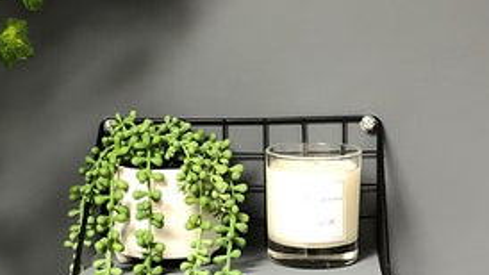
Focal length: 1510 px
<question>How wide does the hand have to open to take the white candle in glass jar? Reply in plain English.</question>
<answer>0.07 m, roughly.</answer>
<question>I need the actual distance from the black metal shelf frame at (256, 204) to the green trailing vine at (198, 266), not the on-screen one. Reply in plain English.</question>
<answer>Looks like 0.13 m.</answer>
<question>The white candle in glass jar — depth? Reply in plain English.</question>
<answer>Close to 1.22 m.</answer>
